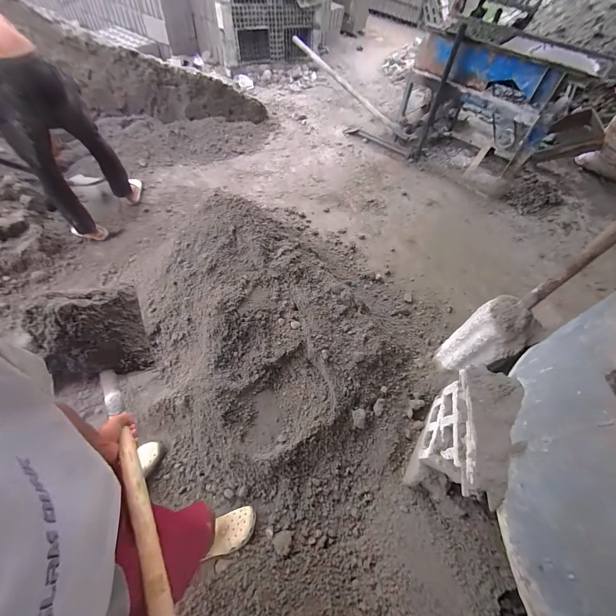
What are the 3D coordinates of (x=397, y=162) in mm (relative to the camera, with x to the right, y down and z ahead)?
(730, -1191, 2469)

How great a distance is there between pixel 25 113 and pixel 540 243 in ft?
9.237

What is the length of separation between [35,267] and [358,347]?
5.740 feet

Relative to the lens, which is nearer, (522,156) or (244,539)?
(244,539)

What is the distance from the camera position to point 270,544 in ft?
3.470

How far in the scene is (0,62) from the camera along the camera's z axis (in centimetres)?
107.4

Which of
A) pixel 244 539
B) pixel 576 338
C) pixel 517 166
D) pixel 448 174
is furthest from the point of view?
pixel 448 174

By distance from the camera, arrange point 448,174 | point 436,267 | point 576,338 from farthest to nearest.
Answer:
point 448,174, point 436,267, point 576,338

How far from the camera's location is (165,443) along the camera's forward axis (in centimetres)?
122.4

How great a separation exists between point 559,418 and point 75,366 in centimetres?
111.7

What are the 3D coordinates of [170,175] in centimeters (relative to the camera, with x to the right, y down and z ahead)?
(-99.6, -96.1, 218.8)

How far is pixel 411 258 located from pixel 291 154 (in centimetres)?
140.6

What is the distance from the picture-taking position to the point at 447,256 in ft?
6.321

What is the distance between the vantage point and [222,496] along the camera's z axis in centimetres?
115.1

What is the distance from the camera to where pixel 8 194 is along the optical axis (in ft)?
5.401

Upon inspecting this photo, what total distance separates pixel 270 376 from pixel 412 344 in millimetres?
727

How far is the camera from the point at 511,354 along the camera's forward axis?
3.510 feet

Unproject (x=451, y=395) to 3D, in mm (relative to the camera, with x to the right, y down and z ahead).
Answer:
(497, 301, 1046)

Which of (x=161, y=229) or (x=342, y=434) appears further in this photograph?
(x=161, y=229)

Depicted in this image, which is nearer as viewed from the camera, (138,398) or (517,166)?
(138,398)

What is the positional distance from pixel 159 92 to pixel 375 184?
175.8 centimetres

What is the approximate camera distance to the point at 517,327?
39.58 inches

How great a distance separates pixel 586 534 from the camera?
1.769ft
